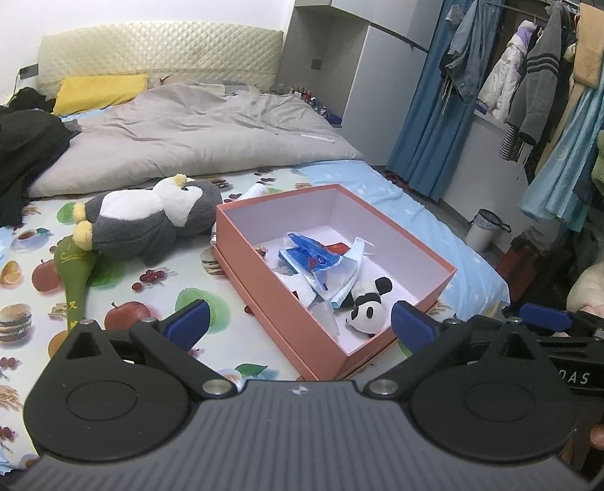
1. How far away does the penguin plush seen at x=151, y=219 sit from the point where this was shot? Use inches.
18.6 inches
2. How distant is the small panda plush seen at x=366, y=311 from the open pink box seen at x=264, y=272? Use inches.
7.0 inches
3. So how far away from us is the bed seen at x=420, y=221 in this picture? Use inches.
33.9 inches
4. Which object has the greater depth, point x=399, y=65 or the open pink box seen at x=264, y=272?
Point x=399, y=65
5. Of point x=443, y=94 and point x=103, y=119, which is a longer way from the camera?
Point x=443, y=94
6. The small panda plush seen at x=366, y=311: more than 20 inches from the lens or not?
Nope
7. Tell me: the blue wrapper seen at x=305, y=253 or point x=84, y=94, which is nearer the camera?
The blue wrapper seen at x=305, y=253
